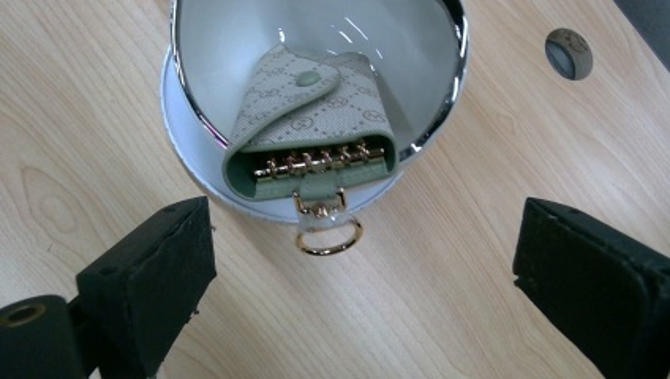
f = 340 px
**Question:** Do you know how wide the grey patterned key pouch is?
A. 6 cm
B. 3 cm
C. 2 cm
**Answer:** A

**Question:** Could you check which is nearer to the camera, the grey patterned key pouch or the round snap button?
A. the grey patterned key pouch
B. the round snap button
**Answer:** A

